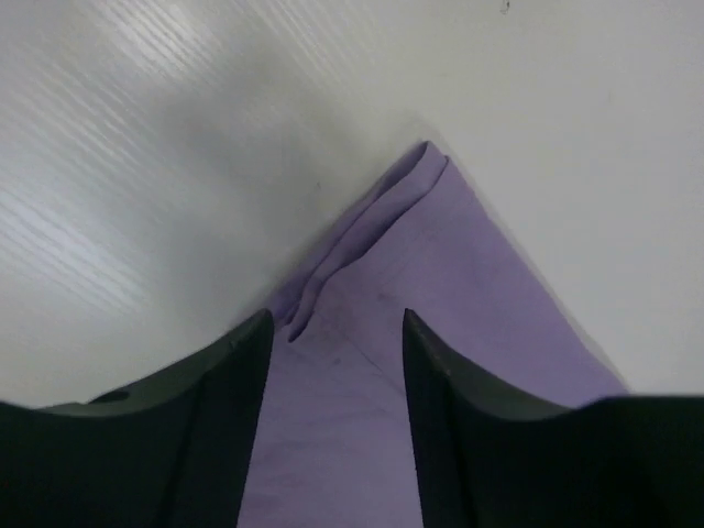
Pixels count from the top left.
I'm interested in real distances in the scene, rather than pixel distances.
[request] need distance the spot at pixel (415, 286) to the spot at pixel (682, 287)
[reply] 0.196 m
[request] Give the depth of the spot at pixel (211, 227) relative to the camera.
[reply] 0.187 m
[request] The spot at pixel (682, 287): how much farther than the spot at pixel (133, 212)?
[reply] 0.107 m
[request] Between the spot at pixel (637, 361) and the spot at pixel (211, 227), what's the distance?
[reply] 0.294 m
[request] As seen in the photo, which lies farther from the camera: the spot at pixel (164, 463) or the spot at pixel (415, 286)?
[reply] the spot at pixel (415, 286)
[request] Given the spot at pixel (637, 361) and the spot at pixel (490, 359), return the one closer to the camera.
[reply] the spot at pixel (490, 359)
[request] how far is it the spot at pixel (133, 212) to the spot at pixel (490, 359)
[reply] 0.205 m
